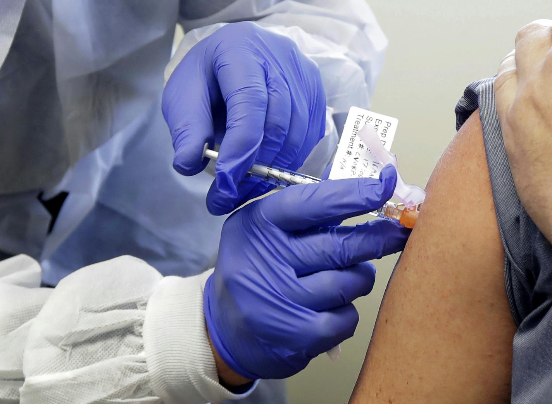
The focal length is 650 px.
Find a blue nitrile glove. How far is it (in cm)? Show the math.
Pixel: (296, 273)
Edge pixels: (223, 359), (386, 167)
Size in the image = √((386 - 223)² + (359 - 167)²) = 252 px
True size ≈ 15.0 cm
Distance = focal length × true size / size in the image = 650 × 15.0 / 252 = 38.7 cm
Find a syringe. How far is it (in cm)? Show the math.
Pixel: (301, 178)
Edge pixels: (203, 151), (416, 217)
Size in the image = √((416 - 203)² + (217 - 151)²) = 223 px
True size ≈ 14.0 cm
Distance = focal length × true size / size in the image = 650 × 14.0 / 223 = 40.8 cm
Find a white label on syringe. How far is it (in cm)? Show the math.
Pixel: (356, 148)
Edge pixels: (341, 179), (378, 114)
Size in the image = √((378 - 341)² + (179 - 114)²) = 75 px
True size ≈ 4.4 cm
Distance = focal length × true size / size in the image = 650 × 4.4 / 75 = 38.1 cm
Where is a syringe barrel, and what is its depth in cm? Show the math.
Pixel: (280, 176)
Edge pixels: (249, 170), (319, 182)
Size in the image = √((319 - 249)² + (182 - 170)²) = 71 px
True size ≈ 4.5 cm
Distance = focal length × true size / size in the image = 650 × 4.5 / 71 = 41.2 cm
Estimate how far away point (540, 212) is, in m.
0.293
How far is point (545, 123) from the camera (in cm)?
30.0
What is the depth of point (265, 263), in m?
0.393
